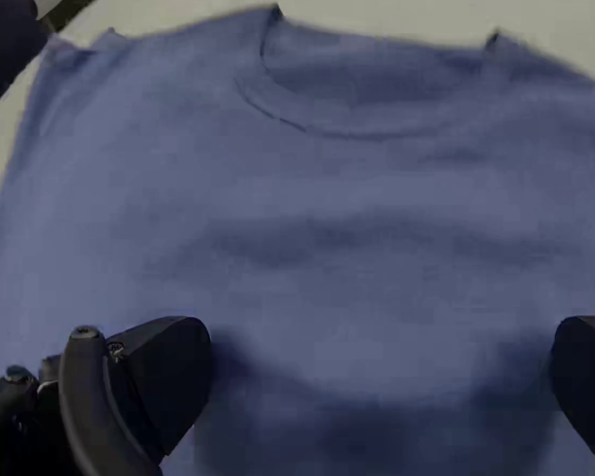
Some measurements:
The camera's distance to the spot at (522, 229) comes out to 9.5 cm.
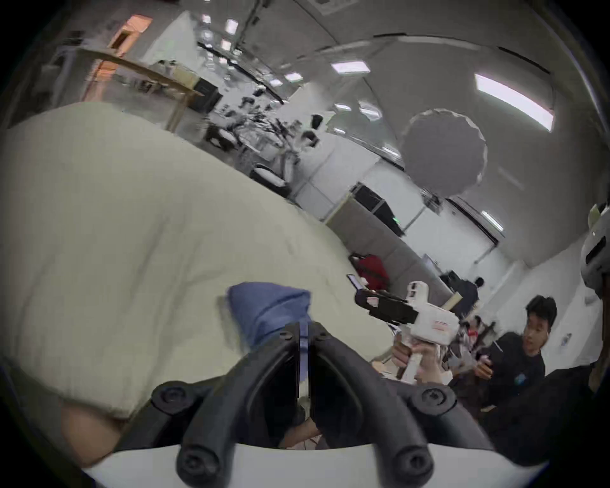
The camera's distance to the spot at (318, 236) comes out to 111.7 cm.
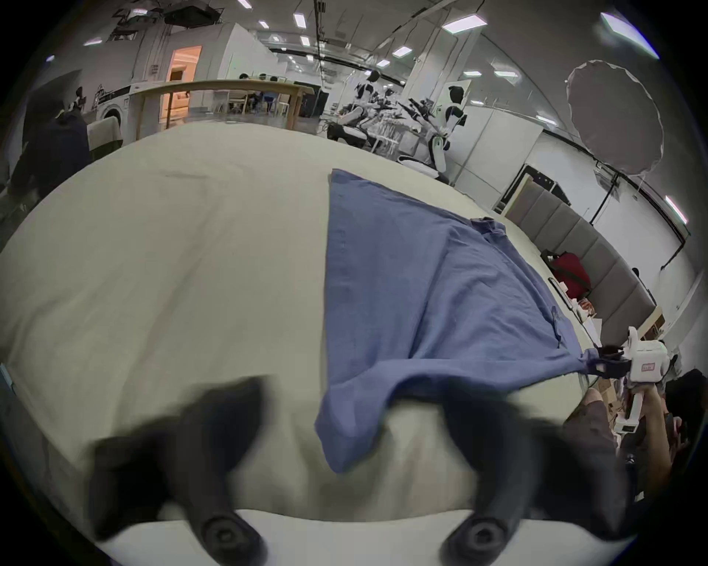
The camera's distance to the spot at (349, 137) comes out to 299.7 cm.
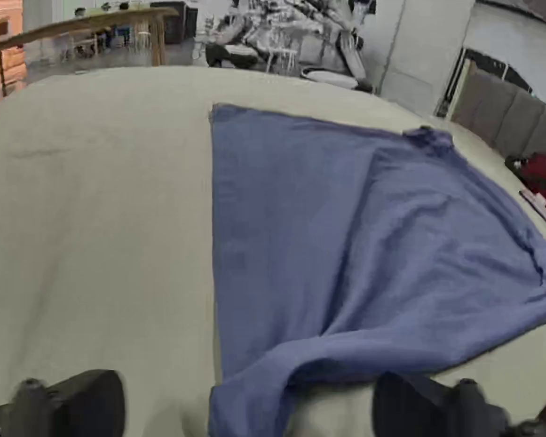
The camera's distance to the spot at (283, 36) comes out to 377.4 cm.
